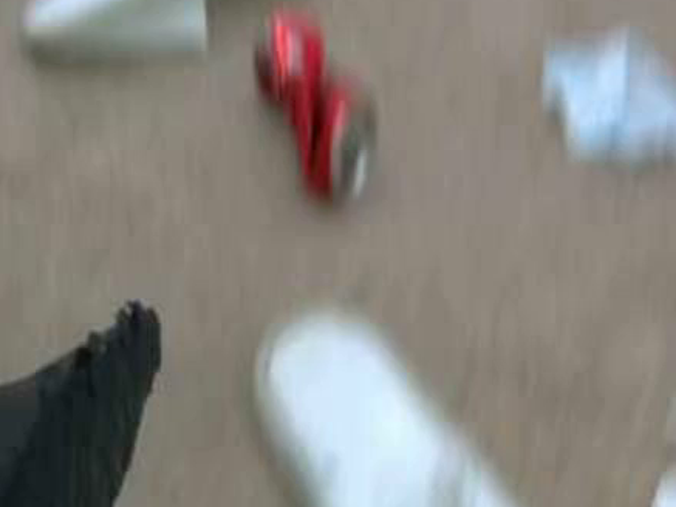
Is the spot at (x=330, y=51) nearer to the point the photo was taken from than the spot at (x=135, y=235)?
nope
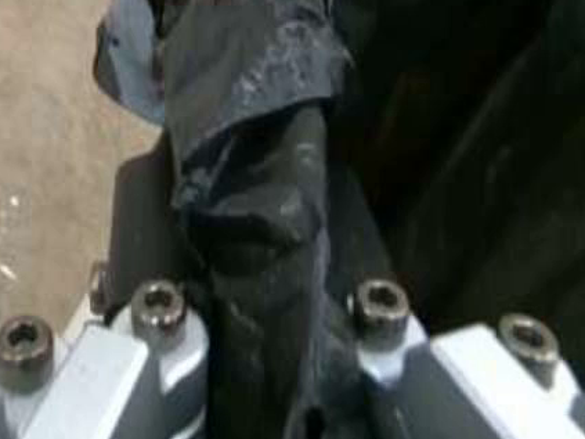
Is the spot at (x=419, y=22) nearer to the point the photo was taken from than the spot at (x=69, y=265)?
yep
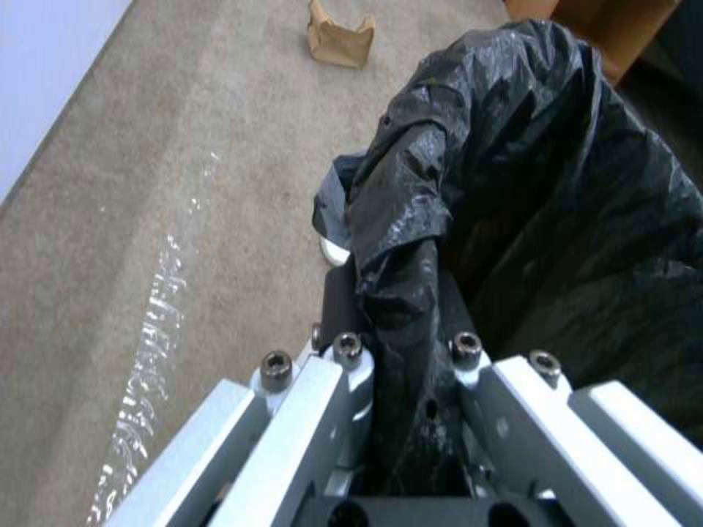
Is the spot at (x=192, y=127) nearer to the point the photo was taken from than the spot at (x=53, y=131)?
nope
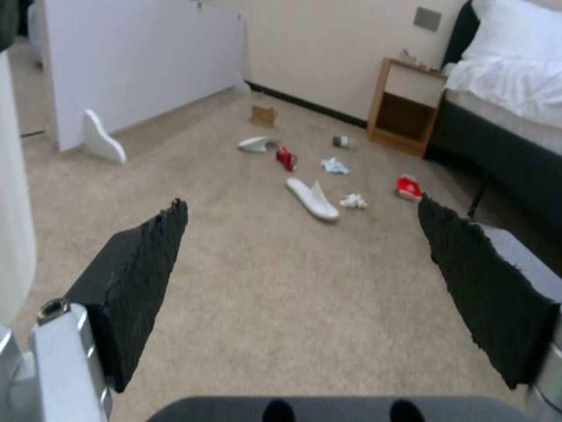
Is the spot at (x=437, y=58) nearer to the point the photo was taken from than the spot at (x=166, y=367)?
nope
